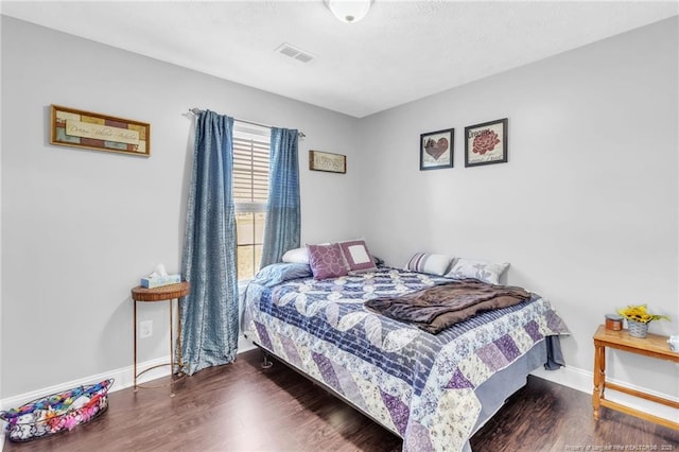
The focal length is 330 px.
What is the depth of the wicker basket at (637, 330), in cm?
202.0
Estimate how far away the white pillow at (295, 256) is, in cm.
319.9
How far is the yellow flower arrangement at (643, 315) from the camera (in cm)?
205.0
